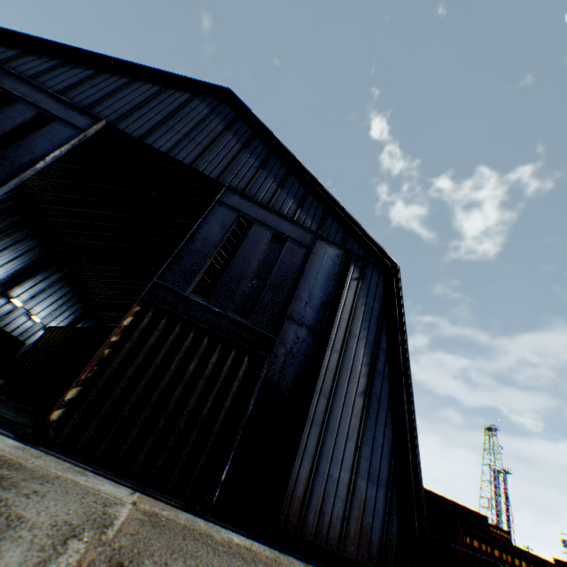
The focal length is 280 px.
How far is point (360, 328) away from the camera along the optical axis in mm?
11297

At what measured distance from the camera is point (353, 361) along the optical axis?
10516 millimetres

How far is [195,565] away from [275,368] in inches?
226

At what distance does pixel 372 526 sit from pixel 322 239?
1021cm

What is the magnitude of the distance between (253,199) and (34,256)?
23.2 meters

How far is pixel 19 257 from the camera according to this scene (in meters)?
23.0

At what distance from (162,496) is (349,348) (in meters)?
7.18

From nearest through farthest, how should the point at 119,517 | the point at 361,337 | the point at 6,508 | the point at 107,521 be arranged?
the point at 6,508, the point at 107,521, the point at 119,517, the point at 361,337

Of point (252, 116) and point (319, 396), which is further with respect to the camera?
point (252, 116)

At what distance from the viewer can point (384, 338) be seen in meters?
11.4

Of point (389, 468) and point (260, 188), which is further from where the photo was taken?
point (260, 188)

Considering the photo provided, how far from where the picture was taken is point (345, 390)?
9.90 meters

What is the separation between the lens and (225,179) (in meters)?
12.8

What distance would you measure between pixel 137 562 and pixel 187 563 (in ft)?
2.98

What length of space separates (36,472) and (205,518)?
12.9ft

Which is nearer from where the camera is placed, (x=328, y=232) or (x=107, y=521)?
(x=107, y=521)

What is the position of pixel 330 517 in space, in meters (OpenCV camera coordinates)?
(1.34, 6.61, 7.99)

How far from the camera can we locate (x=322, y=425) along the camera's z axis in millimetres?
9086

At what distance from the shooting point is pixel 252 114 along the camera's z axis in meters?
15.1

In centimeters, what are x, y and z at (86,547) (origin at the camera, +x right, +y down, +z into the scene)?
(-230, 307, 331)

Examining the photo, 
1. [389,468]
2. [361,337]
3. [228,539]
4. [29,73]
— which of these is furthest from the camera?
[29,73]

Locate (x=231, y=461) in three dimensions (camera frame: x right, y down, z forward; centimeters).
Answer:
(-144, 493, 787)

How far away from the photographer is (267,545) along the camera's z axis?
698cm
